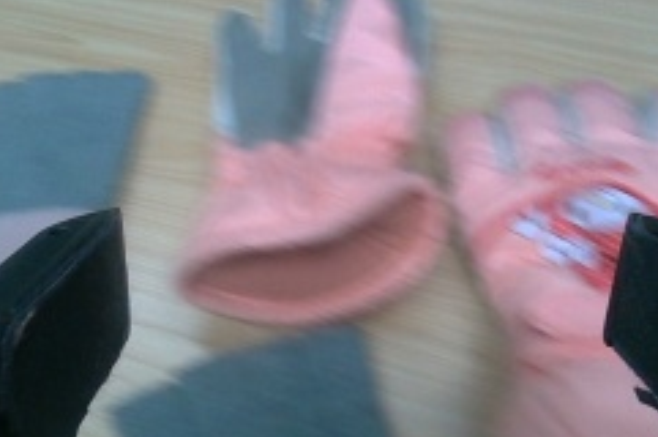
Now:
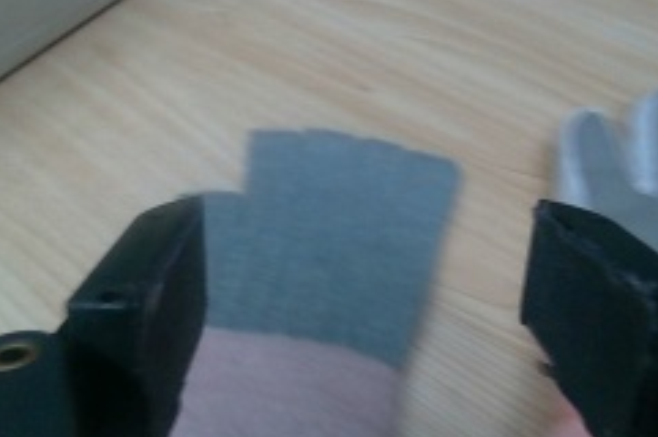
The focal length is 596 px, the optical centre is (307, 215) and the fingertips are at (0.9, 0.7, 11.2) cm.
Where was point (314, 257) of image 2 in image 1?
[33, 158]
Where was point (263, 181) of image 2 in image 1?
out of view
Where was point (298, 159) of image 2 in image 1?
[20, 100]
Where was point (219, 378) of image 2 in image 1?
out of view
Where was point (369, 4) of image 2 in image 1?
out of view
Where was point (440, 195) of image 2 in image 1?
[133, 97]
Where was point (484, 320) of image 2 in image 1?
[173, 171]
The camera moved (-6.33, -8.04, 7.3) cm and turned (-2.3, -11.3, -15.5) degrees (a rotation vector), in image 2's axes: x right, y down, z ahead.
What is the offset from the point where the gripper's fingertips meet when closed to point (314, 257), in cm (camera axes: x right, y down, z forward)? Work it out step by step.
Same point in image 1: (33, 158)
Lens distortion: small
Corrected for the turn = (33, 158) rotated by (2.3, 11.3, 15.5) degrees = (189, 86)
Disparity in y = 86 - 257 = -171 px
Pixels from centre = 86 - 215 = -129 px
Depth = (focal length · move down - pixels from centre · move ahead) / disparity = (596 · (-8.04) - (-129) · 7.3) / (-171) = (-4791.84 - (-941.7)) / (-171) = -3850.14 / (-171) = 22.5 cm
Right of the camera = (x - centre x) · depth / focal length = (314 - 307) · 22.5 / 596 = 0.3 cm
Down from the camera = (y - centre y) · depth / focal length = (257 - 215) · 22.5 / 596 = 1.6 cm
From the fingertips = (right, down, depth) - fingertips = (0.3, 1.6, 22.5) - (0.9, 0.7, 11.2) = (-0.6, 0.9, 11.3) cm
Between the fingers? no
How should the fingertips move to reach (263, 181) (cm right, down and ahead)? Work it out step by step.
Same point in image 1: out of view, so can't triangulate
Depth by eye ≈ 25.4 cm
Right of the camera = (x - centre x) · depth / focal length = (263 - 307) · 25.4 / 596 = -1.9 cm
Down from the camera = (y - centre y) · depth / focal length = (181 - 215) · 25.4 / 596 = -1.4 cm
From the fingertips = (right, down, depth) - fingertips = (-1.9, -1.4, 25.4) - (0.9, 0.7, 11.2) = (-2.8, -2.1, 14.2) cm
Between the fingers? no
